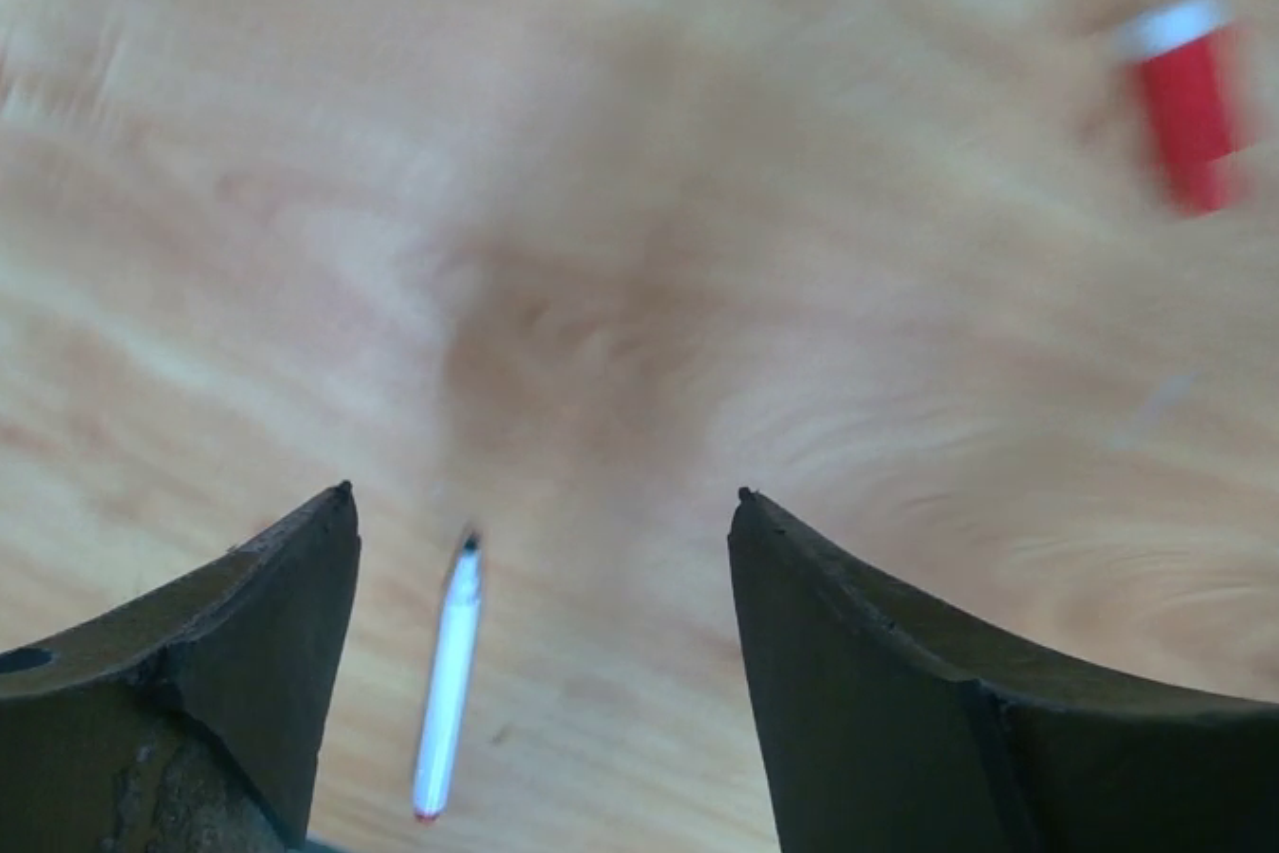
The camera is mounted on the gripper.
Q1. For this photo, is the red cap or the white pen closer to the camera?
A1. the red cap

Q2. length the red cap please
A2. about 4.3 cm

